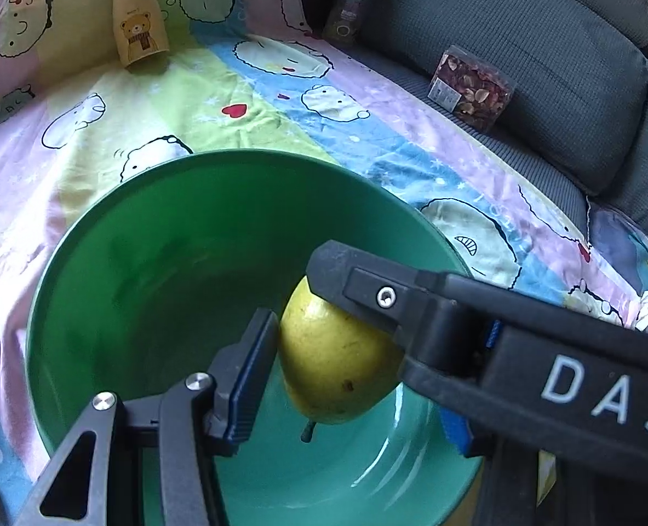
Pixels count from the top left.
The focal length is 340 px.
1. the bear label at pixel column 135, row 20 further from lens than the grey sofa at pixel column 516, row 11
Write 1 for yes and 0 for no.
0
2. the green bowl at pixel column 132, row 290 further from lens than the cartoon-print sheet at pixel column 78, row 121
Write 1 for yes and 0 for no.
0
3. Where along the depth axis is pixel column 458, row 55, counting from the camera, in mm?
400 millimeters from the camera.
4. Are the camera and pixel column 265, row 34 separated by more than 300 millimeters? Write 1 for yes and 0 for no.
1
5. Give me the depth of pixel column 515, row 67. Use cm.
Estimated at 41.0 centimeters.
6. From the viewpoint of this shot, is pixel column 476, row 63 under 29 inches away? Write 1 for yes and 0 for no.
1
